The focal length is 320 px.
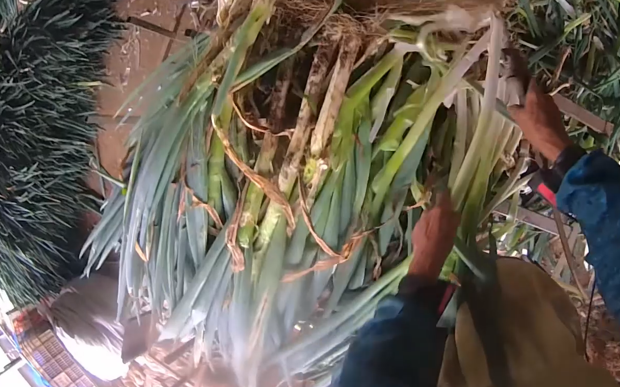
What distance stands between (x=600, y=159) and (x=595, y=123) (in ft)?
2.09

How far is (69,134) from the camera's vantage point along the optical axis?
1.26 m

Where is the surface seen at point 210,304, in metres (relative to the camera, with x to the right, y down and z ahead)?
(-0.203, 0.228, 0.606)

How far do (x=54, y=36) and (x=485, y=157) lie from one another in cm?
172.1

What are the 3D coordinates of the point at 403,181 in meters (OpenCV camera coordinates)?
(0.172, -0.020, 0.570)

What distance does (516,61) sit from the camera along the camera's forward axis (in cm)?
39.7

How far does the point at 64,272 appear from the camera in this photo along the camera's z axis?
1.31 meters

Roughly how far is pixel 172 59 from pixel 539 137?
936 millimetres

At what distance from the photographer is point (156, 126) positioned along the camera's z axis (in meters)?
0.53

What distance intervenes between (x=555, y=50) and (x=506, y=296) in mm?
911

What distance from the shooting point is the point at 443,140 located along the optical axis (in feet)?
2.08

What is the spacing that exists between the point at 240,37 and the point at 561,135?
19.80 inches

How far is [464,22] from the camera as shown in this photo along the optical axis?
49.6cm

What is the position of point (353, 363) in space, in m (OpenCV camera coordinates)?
(0.050, 0.198, 0.331)

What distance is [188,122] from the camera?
0.52 m

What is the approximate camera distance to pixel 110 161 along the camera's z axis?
4.798ft

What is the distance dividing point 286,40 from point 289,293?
0.49 metres

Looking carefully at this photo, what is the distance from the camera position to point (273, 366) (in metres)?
0.68
